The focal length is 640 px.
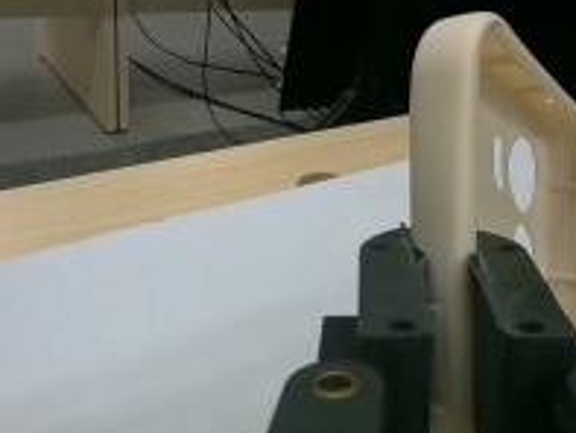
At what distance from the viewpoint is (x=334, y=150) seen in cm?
56.9

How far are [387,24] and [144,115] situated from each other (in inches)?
31.85

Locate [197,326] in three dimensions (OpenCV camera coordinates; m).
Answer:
(-0.047, 0.059, 0.351)

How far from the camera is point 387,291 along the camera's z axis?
0.088 metres

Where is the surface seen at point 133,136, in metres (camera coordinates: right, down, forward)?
(-0.408, -0.215, 1.803)

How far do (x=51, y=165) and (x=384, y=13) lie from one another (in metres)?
0.877

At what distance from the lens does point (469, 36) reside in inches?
4.35

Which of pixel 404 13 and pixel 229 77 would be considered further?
pixel 229 77

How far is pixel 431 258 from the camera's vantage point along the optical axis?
4.18 inches

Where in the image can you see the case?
(492,182)

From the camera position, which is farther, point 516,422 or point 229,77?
point 229,77

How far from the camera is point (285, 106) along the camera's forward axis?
168.0 centimetres

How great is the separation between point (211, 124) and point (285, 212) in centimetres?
150.2

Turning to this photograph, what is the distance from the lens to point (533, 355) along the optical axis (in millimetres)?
73

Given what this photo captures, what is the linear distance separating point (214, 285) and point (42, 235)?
0.127 meters

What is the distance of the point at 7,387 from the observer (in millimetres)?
306

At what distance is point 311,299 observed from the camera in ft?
1.239

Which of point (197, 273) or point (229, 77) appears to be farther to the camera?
point (229, 77)
